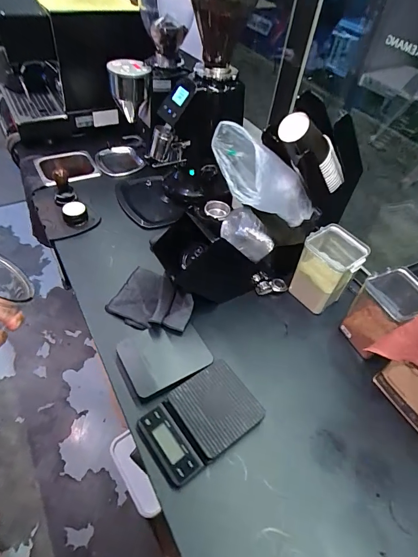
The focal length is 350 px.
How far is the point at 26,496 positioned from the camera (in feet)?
4.157

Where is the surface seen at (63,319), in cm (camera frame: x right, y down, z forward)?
(-73.2, 20.4, 173.1)

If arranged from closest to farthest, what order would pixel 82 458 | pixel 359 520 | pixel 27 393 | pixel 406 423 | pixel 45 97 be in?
1. pixel 359 520
2. pixel 406 423
3. pixel 45 97
4. pixel 82 458
5. pixel 27 393

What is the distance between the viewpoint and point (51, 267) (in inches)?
71.83

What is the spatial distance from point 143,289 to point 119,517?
0.988 m

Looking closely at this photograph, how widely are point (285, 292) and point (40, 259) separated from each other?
4.743 feet

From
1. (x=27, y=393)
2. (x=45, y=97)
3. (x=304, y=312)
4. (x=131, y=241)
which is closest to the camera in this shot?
(x=304, y=312)

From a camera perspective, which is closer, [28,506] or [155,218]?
[155,218]

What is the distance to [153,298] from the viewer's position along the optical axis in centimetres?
75.6

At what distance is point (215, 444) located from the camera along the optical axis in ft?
1.861

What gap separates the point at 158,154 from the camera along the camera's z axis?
0.909 m

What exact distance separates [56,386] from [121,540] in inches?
26.00

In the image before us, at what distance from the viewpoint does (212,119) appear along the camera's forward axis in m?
0.980

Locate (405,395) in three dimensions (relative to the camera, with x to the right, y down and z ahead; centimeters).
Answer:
(36.2, 21.6, 63.8)

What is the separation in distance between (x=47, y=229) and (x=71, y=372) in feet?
2.996

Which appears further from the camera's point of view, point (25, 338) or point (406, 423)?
point (25, 338)

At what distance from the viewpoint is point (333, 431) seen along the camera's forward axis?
2.039 feet

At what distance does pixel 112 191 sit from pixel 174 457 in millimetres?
756

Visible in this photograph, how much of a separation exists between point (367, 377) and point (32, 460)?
130.1 centimetres

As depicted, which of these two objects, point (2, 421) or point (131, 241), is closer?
point (131, 241)

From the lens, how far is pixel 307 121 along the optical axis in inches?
22.48

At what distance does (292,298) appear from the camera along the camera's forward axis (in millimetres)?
822

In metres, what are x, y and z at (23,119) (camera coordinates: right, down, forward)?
(-0.587, -0.503, 1.095)
